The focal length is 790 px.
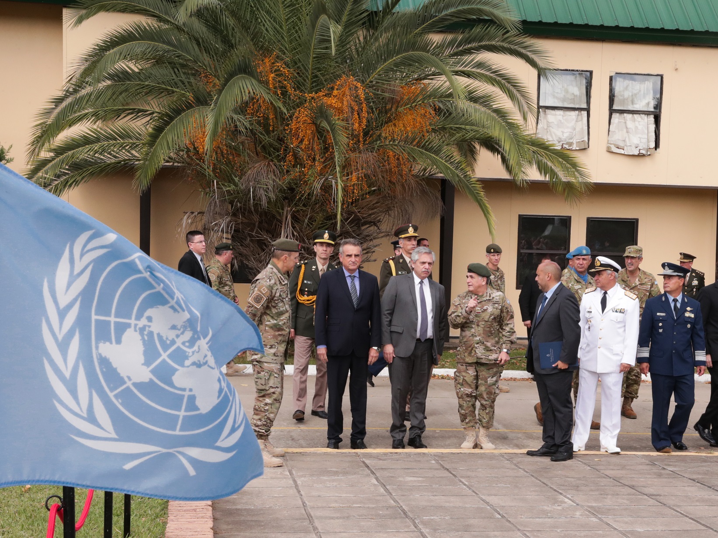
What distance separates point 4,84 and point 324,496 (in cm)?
1228

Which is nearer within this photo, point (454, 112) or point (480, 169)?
point (454, 112)

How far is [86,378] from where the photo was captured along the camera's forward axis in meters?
3.13

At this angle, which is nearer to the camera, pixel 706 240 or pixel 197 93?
pixel 197 93

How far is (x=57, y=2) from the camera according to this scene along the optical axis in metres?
14.4

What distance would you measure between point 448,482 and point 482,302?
7.07 feet

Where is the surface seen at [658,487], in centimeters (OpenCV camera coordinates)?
(246, 180, 653)

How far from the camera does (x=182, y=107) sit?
11.6 metres

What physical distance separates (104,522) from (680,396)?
6.06 metres

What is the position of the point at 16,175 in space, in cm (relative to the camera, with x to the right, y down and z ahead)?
(-135, -37, 309)

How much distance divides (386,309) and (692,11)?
11449 millimetres

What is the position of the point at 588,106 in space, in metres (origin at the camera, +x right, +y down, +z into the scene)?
(4.55, -3.23, 15.74)

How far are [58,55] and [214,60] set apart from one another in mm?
4680

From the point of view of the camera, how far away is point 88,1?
11.8 metres

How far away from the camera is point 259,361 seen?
7.19 meters

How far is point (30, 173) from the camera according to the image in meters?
12.4

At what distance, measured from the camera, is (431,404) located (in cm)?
1038

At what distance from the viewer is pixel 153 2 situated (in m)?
11.9

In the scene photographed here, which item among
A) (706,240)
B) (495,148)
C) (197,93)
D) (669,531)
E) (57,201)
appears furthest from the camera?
(706,240)

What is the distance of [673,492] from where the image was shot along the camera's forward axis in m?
6.38

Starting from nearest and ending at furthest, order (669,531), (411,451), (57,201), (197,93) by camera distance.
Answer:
(57,201) → (669,531) → (411,451) → (197,93)

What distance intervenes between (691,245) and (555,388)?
10.6m

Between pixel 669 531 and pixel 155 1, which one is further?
pixel 155 1
